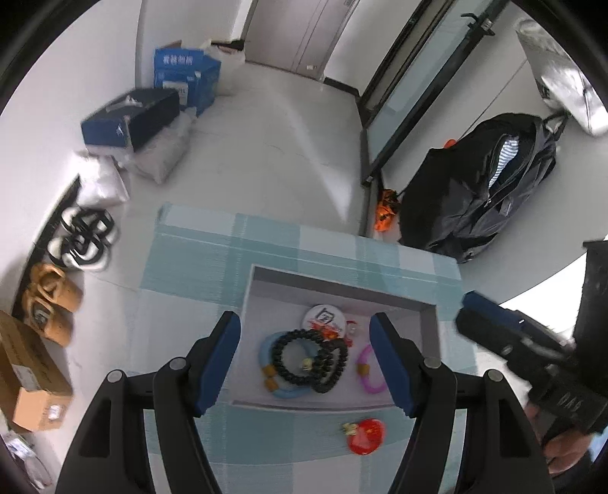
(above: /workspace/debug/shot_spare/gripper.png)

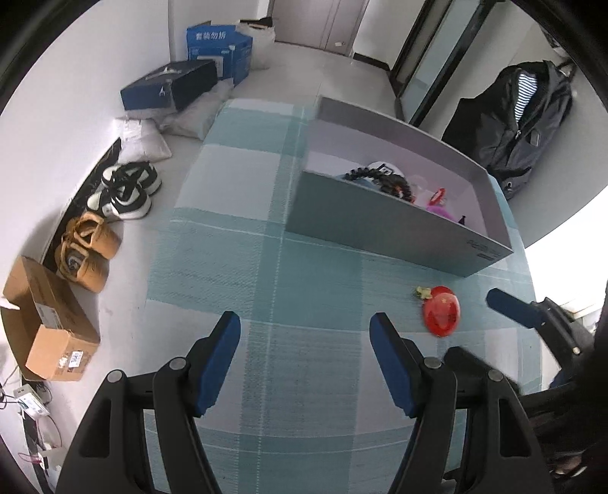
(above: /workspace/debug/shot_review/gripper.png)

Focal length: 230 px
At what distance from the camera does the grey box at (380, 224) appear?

Its depth is about 14.1 cm.

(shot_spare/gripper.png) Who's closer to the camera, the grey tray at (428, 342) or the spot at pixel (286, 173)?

Pretty sure it's the grey tray at (428, 342).

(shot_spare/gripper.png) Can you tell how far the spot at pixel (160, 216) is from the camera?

I'd estimate 21.5 cm.

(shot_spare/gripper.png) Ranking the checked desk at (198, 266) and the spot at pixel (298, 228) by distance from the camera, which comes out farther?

The spot at pixel (298, 228) is further.

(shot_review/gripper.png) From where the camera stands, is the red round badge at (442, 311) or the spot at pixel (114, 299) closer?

It looks like the red round badge at (442, 311) is nearer.

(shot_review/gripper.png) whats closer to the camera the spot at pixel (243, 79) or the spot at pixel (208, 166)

The spot at pixel (208, 166), it seems.

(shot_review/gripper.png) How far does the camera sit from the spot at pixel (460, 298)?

I'd say 17.8 cm.

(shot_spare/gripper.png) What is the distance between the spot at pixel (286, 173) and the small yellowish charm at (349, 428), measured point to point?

Roughly 93.2 cm.

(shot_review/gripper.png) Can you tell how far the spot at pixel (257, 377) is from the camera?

The spot at pixel (257, 377) sits about 12.5 cm away.

